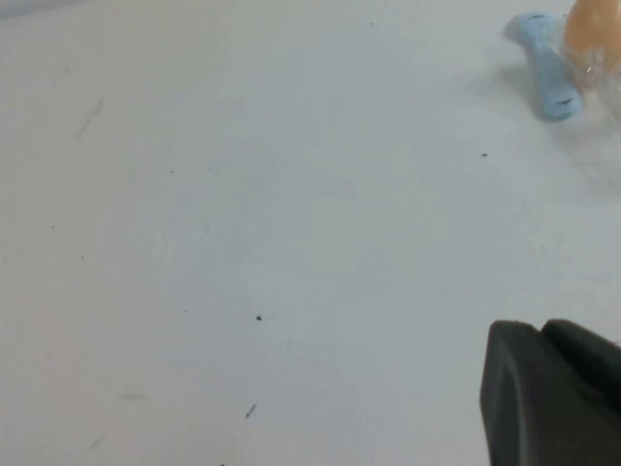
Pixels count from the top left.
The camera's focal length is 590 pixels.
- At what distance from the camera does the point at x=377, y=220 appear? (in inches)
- Somewhere near 13.2 inches.
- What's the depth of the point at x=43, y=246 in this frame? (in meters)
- It's roughly 0.358 meters from the lens.
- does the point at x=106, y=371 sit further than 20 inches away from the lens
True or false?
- false
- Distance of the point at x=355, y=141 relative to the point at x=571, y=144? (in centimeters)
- Roughly 13.1 centimeters in a straight line.
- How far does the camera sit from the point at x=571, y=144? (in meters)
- Depth: 0.357 meters.
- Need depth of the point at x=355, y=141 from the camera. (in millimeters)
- 389 millimeters.
